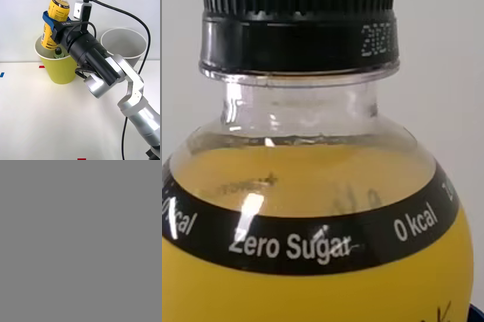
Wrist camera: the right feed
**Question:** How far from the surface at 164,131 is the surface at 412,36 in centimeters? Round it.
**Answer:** 26 cm

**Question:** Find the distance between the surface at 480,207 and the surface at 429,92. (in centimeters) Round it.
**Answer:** 7 cm

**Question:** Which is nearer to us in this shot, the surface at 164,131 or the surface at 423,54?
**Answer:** the surface at 423,54

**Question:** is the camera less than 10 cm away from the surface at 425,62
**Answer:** no

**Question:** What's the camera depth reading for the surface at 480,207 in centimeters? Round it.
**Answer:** 24 cm

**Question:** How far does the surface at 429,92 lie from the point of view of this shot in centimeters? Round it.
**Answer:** 23 cm

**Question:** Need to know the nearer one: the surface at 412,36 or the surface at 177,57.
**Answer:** the surface at 412,36

